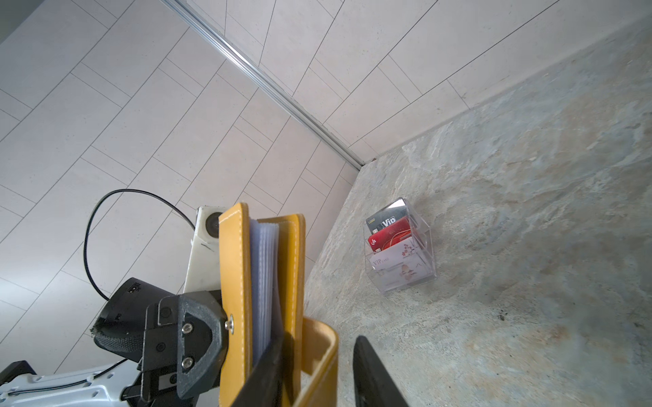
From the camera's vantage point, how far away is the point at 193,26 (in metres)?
0.702

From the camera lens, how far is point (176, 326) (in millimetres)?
180

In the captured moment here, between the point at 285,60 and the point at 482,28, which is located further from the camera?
the point at 285,60

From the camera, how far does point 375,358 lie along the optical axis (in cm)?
7.7

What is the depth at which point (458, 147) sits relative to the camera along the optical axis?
451 mm

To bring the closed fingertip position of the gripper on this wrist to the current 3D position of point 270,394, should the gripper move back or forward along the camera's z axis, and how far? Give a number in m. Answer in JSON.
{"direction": "back", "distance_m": 0.029}

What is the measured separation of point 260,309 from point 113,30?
3.030 ft

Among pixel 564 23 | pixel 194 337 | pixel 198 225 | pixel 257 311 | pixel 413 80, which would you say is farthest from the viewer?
pixel 413 80

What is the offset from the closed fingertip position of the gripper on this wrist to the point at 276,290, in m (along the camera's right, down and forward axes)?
(-0.015, -0.022, 0.003)

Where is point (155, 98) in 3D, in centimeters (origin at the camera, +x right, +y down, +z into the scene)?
(-45.8, -32.5, 65.9)

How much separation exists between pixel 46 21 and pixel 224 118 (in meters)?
0.452

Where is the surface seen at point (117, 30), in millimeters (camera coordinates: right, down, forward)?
(-546, -493, 637)

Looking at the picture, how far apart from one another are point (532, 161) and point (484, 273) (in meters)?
0.164

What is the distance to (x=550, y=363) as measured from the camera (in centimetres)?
20.0

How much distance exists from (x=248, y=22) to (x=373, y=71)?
367 millimetres

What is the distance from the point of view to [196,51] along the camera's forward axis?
0.704 m

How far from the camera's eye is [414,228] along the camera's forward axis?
1.203 feet

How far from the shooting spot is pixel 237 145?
2.402 feet

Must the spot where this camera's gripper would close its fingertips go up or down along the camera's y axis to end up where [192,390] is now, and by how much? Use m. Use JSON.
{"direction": "down", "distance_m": 0.056}

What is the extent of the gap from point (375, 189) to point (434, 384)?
46.7 cm

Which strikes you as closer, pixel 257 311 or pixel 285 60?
pixel 257 311

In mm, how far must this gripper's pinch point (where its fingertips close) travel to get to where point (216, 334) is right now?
67

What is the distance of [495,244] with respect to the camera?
0.295 m

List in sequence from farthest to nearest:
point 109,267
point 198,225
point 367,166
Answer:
point 367,166
point 109,267
point 198,225

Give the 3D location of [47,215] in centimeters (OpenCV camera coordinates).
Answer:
(-65.3, -1.2, 55.9)

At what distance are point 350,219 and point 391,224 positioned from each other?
0.922ft

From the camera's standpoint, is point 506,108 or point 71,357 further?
point 71,357
